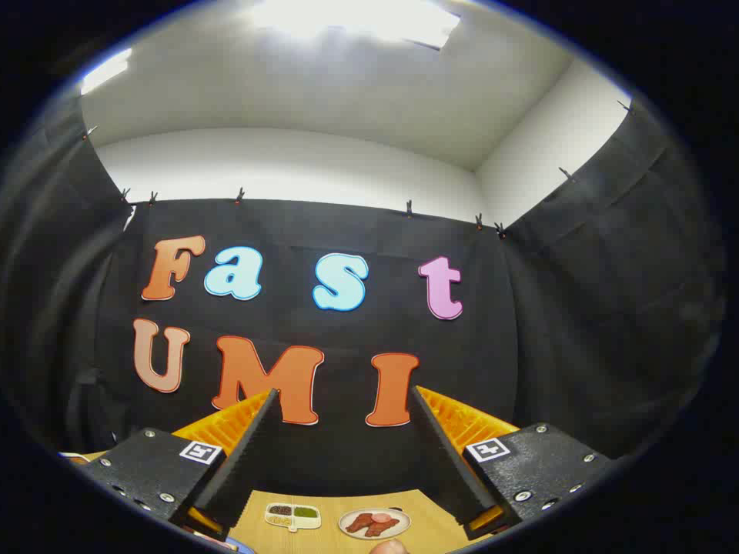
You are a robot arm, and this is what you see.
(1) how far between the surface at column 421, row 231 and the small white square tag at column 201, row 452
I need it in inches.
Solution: 42.7 in.
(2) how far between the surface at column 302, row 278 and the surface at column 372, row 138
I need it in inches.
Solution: 95.6 in.
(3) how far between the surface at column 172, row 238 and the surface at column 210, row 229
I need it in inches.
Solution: 8.1 in.
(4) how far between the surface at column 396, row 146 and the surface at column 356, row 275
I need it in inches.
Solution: 94.8 in.
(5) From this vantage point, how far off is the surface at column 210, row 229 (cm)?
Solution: 92.3 cm.
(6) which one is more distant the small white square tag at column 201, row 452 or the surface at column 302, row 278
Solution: The surface at column 302, row 278.
